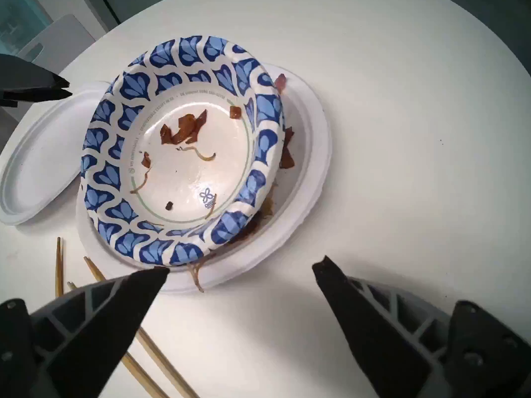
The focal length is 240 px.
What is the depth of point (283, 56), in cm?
28.4
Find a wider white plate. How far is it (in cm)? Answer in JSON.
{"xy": [44, 162], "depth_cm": 33.5}
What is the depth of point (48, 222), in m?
0.271
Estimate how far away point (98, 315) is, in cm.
6.8
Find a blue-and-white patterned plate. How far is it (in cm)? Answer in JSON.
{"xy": [192, 74], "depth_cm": 20.1}
